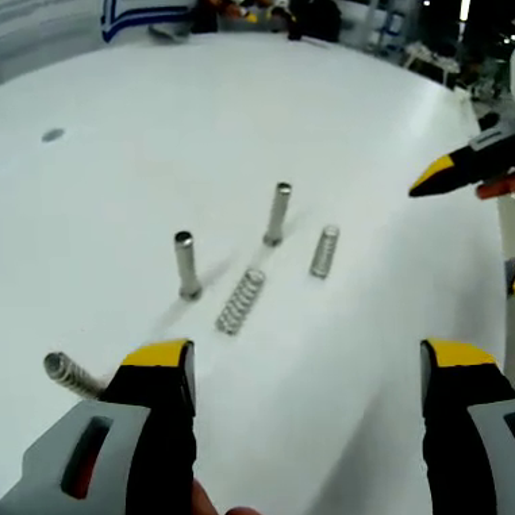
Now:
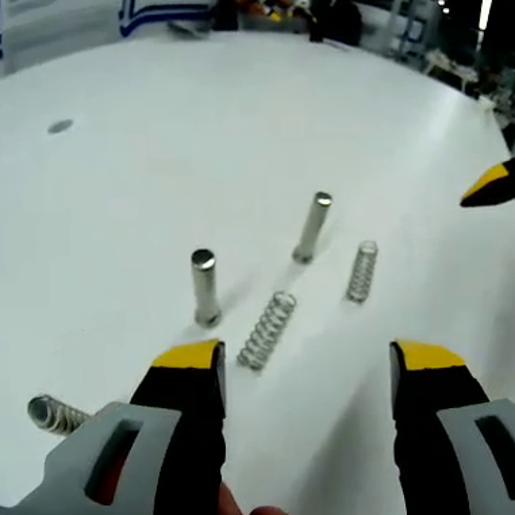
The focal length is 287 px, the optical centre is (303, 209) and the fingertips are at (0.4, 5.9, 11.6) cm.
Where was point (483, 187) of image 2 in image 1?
[430, 177]
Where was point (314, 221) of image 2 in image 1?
[278, 208]
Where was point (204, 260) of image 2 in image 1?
[184, 240]
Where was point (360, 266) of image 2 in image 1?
[323, 247]
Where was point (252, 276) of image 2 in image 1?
[230, 257]
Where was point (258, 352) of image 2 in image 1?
[233, 319]
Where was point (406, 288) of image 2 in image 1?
[368, 268]
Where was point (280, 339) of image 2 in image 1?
[252, 309]
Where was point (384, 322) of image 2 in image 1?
[346, 297]
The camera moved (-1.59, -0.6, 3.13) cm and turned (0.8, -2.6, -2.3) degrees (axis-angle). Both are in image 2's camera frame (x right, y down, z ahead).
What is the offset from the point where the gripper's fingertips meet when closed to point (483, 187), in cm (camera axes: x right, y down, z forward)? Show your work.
Same point in image 1: (430, 177)
Lens distortion: too large to triangulate
Depth ~ 19.1 cm
Right of the camera ~ 14.0 cm
Down from the camera ~ -1.7 cm
Offset = (right, down, depth) - fingertips = (14.0, -1.7, 19.1) - (0.4, 5.9, 11.6) = (13.6, -7.6, 7.5) cm
Would the fingertips close on that exact spot? no
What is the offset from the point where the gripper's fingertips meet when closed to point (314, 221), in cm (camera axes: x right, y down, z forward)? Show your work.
Same point in image 1: (278, 208)
Lens distortion: small
Without the rotation = (278, 208) rotated by (-0.8, 2.6, 2.3) degrees = (291, 211)
Parallax in x = 291 - 314 = -23 px
Pixels from centre = 291 - 303 = -12 px
Depth = (focal length * move right - pixels from centre * move ahead) / parallax = (287 * (-1.59) - (-12) * 3.13) / (-23) = (-456.33 - (-37.56)) / (-23) = -418.77 / (-23) = 18.2 cm
Right of the camera = (x - centre x) * depth / focal length = (314 - 303) * 18.2 / 287 = 0.7 cm
Down from the camera = (y - centre y) * depth / focal length = (221 - 209) * 18.2 / 287 = 0.8 cm
Offset = (right, down, depth) - fingertips = (0.7, 0.8, 18.2) - (0.4, 5.9, 11.6) = (0.3, -5.1, 6.6) cm
Would the fingertips close on that exact spot? no
